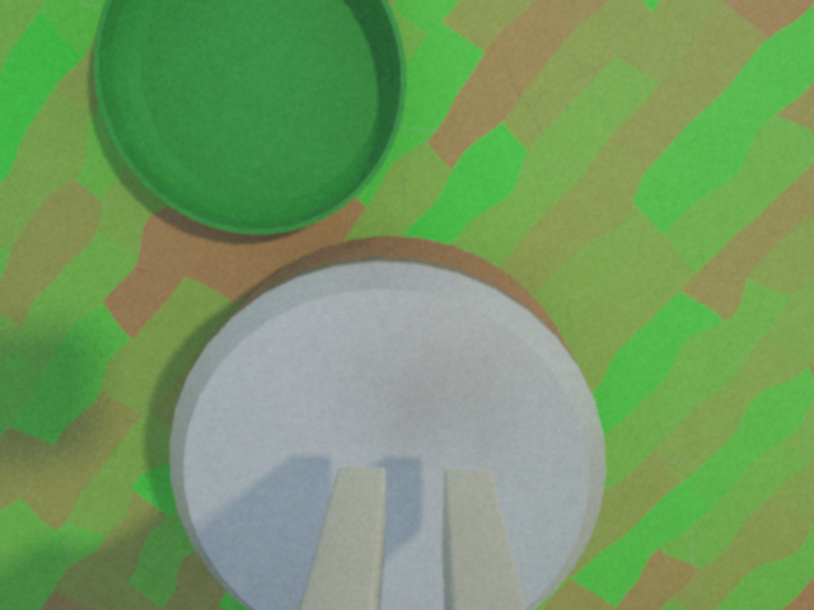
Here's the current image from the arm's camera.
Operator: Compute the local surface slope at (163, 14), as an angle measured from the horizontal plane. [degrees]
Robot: 0 degrees
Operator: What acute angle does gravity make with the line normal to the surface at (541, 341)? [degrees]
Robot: 45 degrees
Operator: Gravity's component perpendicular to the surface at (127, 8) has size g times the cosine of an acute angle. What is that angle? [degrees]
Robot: 67 degrees
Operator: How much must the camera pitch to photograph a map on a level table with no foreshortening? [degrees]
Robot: 16 degrees
